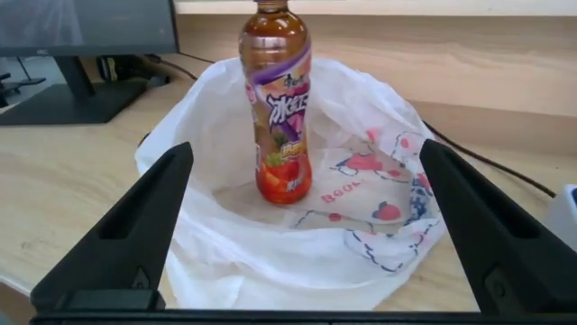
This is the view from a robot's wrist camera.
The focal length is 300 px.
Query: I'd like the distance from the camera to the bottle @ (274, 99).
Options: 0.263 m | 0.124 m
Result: 0.263 m
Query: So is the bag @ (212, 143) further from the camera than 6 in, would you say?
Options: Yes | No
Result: Yes
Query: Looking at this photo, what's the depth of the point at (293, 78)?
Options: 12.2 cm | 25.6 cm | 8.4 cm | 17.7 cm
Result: 25.6 cm
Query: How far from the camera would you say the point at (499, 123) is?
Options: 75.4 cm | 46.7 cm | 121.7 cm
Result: 46.7 cm
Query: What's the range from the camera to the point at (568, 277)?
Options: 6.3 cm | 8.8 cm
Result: 6.3 cm
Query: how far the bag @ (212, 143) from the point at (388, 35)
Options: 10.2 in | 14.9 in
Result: 14.9 in
